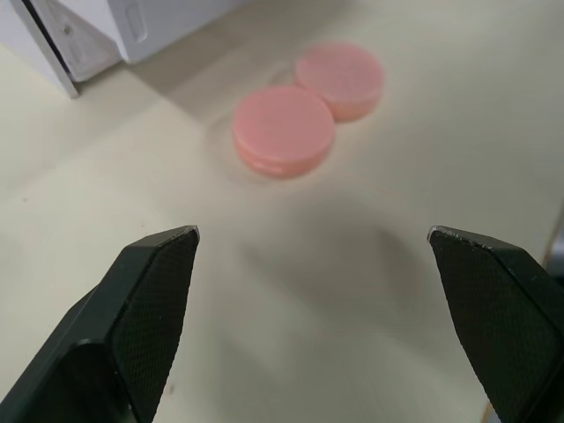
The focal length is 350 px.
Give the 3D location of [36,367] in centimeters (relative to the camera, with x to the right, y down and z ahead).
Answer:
(-3.7, 2.5, 5.4)

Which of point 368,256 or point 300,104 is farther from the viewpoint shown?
point 300,104

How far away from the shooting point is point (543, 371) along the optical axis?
0.058 m

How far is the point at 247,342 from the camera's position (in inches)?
5.06

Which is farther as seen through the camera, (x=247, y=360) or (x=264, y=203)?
(x=264, y=203)

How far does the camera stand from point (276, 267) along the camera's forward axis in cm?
15.2

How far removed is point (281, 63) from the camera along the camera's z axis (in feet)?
0.771

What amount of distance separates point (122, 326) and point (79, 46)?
189 millimetres

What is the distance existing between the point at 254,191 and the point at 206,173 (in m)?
0.028

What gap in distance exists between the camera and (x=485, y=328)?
7.4 cm

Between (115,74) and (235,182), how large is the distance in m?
0.116

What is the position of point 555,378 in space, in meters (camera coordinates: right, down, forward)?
(0.046, 0.028, 0.056)

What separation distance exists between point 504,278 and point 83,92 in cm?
23.5

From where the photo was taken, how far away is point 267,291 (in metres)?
0.144

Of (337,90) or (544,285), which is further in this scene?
(337,90)

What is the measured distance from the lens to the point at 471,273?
80 millimetres

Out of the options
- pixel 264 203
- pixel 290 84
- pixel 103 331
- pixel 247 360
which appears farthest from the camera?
pixel 290 84

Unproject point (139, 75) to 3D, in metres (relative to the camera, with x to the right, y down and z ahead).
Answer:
(-0.088, -0.085, 0.223)

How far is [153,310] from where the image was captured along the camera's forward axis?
0.227 feet

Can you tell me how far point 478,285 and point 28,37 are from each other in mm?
222

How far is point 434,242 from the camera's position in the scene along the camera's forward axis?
99 millimetres

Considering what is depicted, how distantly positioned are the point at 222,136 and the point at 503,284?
0.160 meters

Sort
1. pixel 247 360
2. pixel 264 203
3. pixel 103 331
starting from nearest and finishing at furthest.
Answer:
pixel 103 331, pixel 247 360, pixel 264 203
